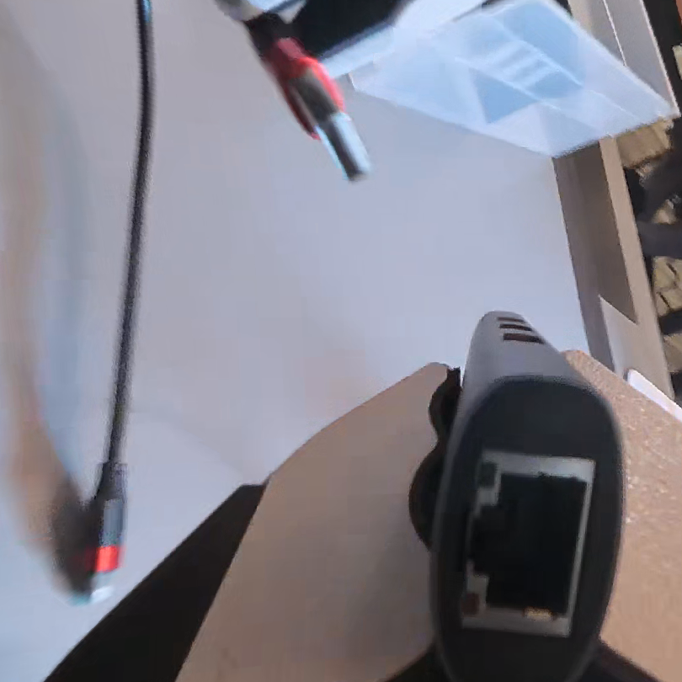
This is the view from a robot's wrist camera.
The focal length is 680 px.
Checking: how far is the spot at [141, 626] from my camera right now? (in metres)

0.079 m

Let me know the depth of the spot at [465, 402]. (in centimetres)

6.0 cm

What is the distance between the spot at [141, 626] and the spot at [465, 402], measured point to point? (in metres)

0.046 m

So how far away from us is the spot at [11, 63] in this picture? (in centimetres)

22.3 cm

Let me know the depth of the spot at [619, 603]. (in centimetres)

6.8 cm

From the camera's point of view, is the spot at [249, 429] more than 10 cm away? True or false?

True

